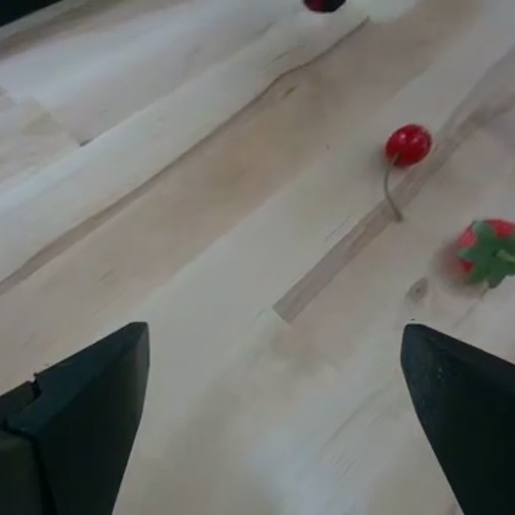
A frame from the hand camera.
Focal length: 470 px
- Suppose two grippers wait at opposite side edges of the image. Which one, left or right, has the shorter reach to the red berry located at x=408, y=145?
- right
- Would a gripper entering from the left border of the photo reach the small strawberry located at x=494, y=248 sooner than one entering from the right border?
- no
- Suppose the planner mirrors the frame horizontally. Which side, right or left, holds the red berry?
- left
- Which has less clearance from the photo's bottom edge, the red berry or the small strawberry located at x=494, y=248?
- the small strawberry
